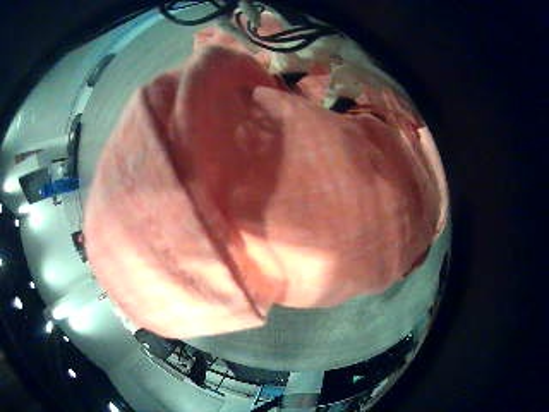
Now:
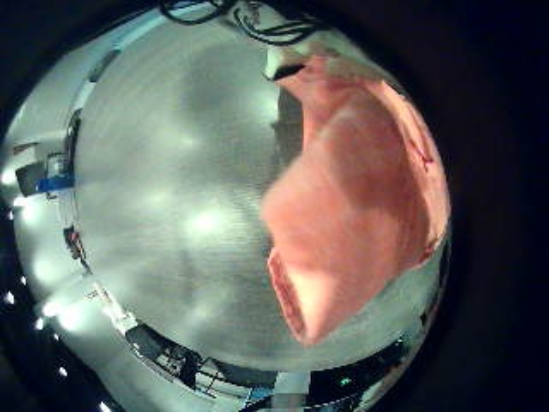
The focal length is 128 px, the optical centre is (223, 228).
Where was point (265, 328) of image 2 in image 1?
[278, 328]
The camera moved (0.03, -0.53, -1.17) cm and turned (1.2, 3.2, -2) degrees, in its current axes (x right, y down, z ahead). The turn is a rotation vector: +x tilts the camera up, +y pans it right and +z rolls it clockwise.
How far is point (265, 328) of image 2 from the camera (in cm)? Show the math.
In image 1: (278, 328)
Lens distortion: too large to triangulate
Depth ≈ 12.1 cm
